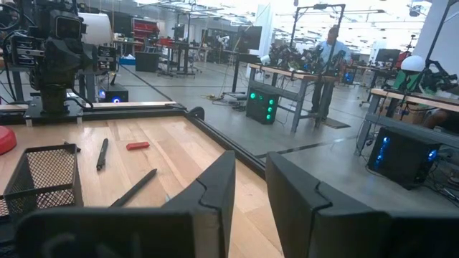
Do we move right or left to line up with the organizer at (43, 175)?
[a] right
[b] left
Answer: [b] left
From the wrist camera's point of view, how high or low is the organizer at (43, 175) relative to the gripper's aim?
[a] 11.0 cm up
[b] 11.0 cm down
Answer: [b] 11.0 cm down
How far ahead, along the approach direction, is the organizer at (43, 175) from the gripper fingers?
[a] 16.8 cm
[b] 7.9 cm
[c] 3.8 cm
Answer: [a] 16.8 cm
